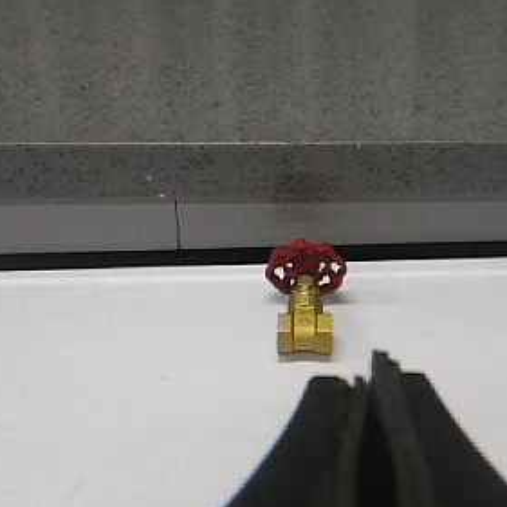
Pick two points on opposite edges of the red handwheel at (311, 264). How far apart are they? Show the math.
Physical span ≈ 4.9 cm
Edge pixels: (267, 267), (345, 263)
Span in the image = √((345 − 267)² + (267 − 263)²) = 78 px
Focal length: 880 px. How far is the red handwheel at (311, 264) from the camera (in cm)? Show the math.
Distance from the camera = focal length × physical span ÷ span in the image = 880 × 4.9 ÷ 78 = 55.3 cm
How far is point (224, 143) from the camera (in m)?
0.562
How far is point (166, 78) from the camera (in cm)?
64.8
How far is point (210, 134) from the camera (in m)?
0.572
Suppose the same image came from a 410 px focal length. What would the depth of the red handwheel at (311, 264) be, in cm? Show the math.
Distance from the camera = focal length × physical span ÷ span in the image = 410 × 4.9 ÷ 78 = 25.8 cm
